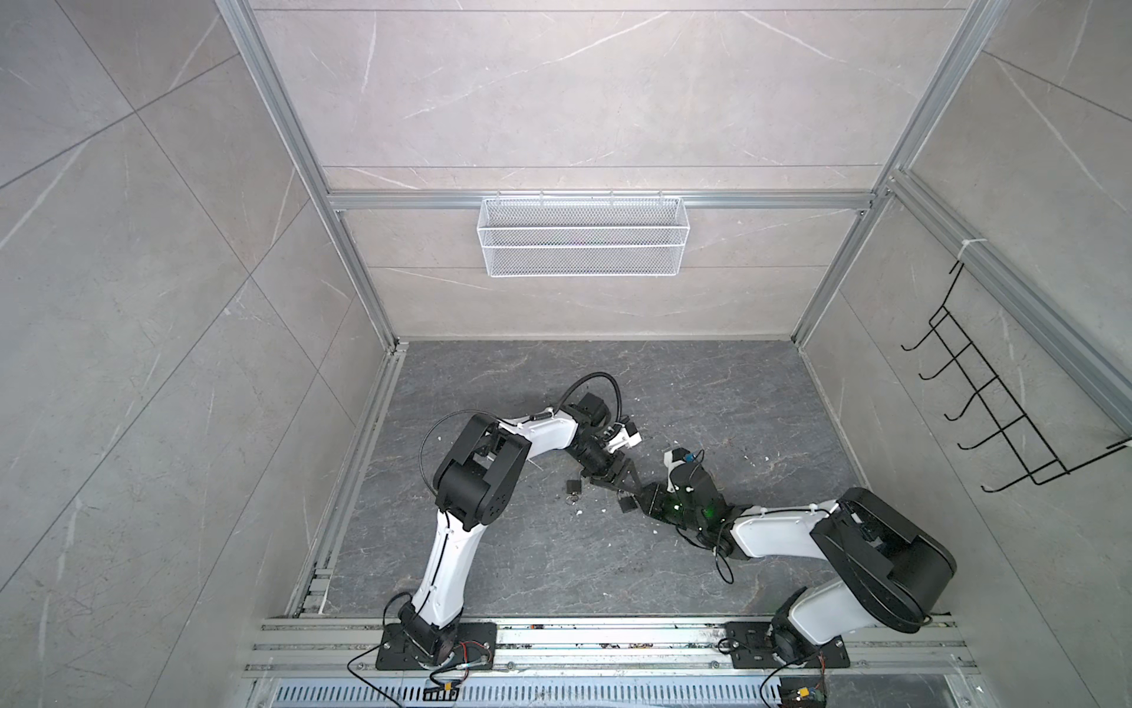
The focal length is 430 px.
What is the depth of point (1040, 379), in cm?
63.4
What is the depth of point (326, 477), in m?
0.982
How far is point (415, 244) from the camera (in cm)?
103.6
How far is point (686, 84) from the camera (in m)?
0.782
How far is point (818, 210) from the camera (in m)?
0.980
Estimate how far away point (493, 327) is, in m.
1.235
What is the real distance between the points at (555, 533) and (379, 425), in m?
0.525
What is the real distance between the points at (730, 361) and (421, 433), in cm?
83.0
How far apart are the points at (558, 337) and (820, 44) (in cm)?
83.0
